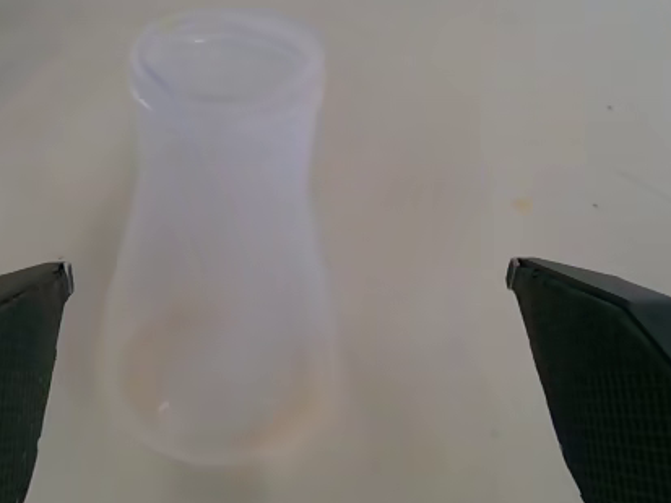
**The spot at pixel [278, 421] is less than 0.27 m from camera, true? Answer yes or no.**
yes

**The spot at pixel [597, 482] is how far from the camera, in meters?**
The camera is 0.082 m from the spot at pixel [597, 482].

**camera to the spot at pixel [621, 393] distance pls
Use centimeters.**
About 7.7 cm.

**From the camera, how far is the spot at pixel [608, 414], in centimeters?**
Close to 7.9 cm.

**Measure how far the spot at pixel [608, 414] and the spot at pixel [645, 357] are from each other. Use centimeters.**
About 1.0 cm apart.

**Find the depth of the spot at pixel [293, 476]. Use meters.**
Around 0.189 m.

